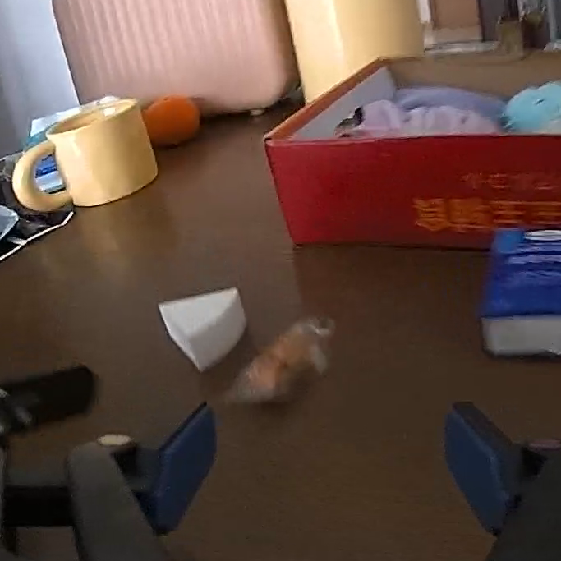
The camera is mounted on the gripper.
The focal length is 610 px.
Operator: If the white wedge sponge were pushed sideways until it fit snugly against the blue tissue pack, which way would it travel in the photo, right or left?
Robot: right
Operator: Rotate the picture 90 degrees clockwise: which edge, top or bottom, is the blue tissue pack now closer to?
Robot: bottom
